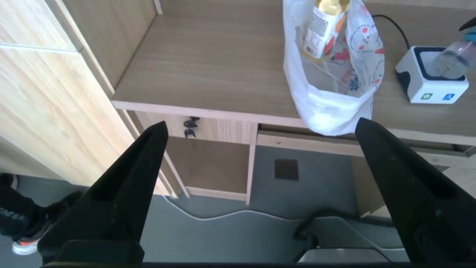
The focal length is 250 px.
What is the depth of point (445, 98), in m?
0.508
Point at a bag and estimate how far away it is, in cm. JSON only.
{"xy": [335, 85], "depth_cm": 54.3}
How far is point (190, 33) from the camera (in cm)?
64.2
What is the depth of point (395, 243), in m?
1.052
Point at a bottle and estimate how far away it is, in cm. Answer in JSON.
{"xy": [328, 17], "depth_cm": 49.1}
